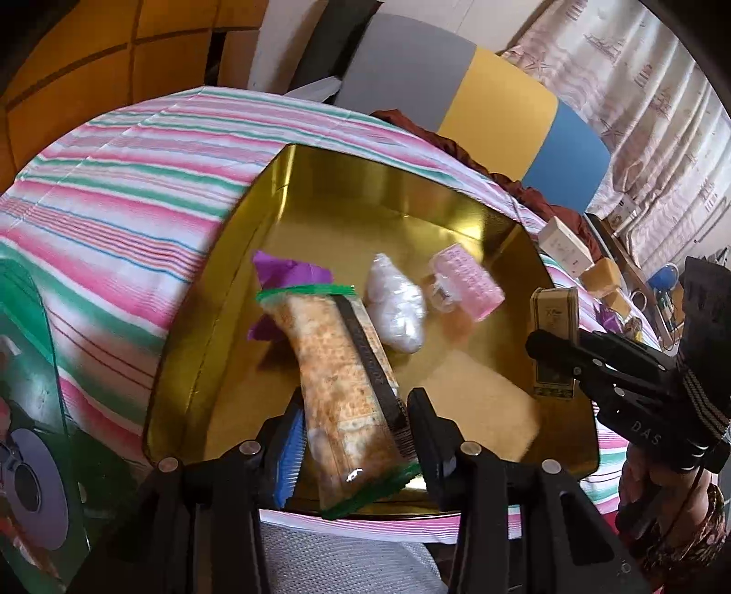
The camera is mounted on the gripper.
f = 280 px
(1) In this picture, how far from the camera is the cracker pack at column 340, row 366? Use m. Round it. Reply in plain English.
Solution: 0.11 m.
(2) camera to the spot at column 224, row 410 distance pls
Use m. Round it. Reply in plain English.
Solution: About 0.14 m.
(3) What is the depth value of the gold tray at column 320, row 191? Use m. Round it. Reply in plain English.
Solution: Estimated at 0.26 m.
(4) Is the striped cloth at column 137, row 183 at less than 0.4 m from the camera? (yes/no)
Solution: Yes
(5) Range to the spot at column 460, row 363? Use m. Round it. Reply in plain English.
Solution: Depth: 0.20 m.
